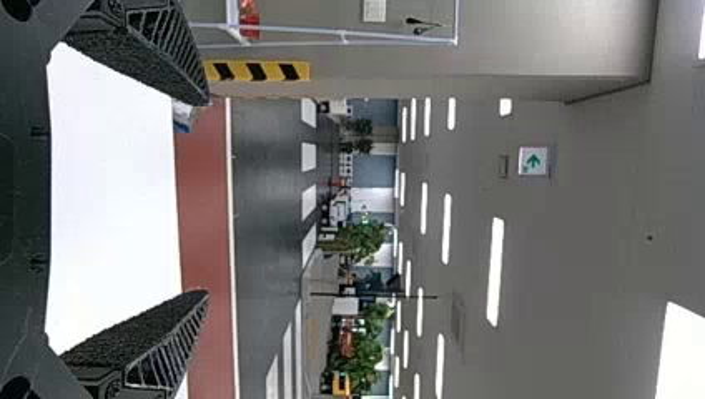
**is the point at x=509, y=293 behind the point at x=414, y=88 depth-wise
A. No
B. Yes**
B

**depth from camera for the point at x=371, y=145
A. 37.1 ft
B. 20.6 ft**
A

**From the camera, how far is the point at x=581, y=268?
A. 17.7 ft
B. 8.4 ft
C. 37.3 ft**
B

